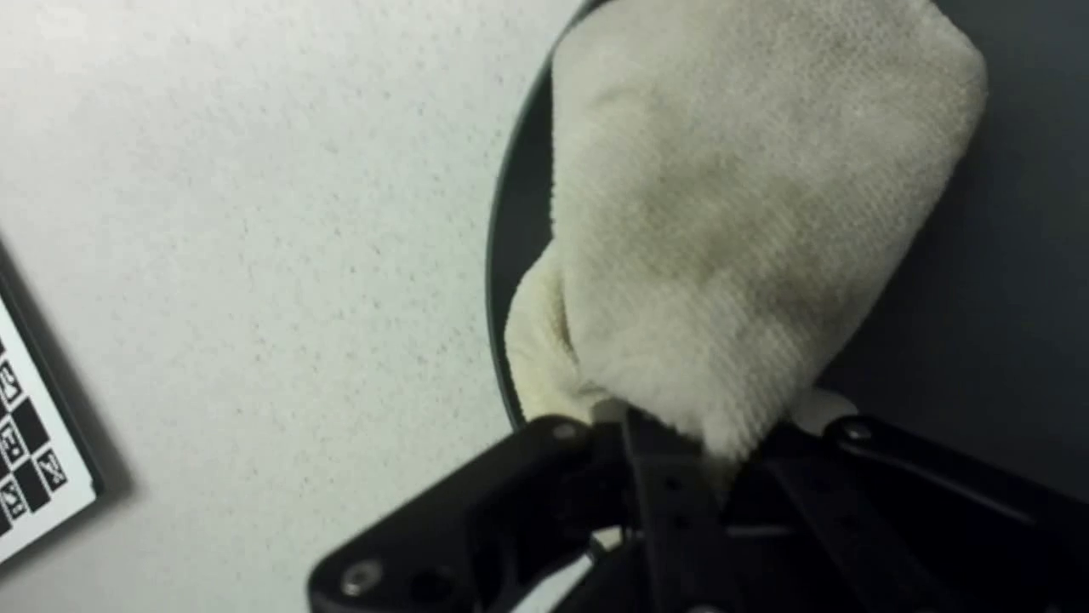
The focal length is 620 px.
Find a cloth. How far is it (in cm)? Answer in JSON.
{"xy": [749, 196], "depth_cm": 12.6}
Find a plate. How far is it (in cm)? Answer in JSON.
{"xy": [996, 315], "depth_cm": 18.0}
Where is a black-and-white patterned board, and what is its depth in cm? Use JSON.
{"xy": [33, 443], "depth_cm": 38.8}
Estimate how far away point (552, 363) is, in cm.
14.6
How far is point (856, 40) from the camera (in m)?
0.130
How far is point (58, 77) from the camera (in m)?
0.321
